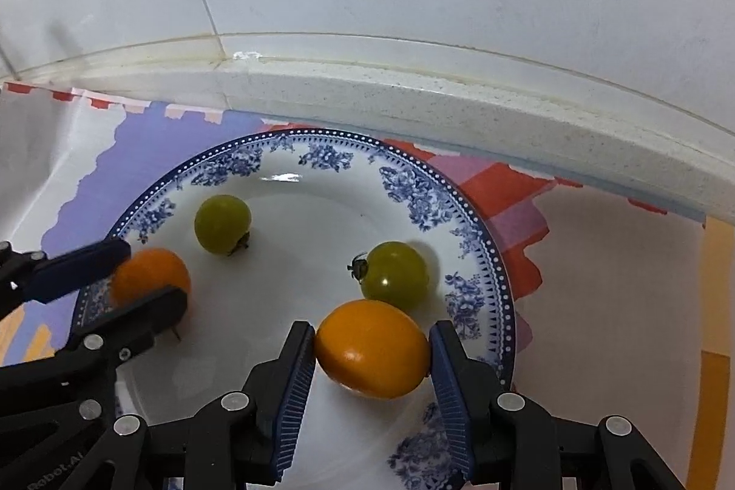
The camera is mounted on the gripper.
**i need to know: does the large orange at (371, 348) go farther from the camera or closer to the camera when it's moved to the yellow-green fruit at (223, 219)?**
farther

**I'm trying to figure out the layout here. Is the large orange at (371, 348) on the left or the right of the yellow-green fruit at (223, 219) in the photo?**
right

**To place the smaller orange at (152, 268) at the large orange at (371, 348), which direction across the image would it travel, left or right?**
right

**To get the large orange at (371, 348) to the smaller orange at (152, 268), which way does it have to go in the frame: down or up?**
up

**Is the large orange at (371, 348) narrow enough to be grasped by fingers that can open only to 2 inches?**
yes

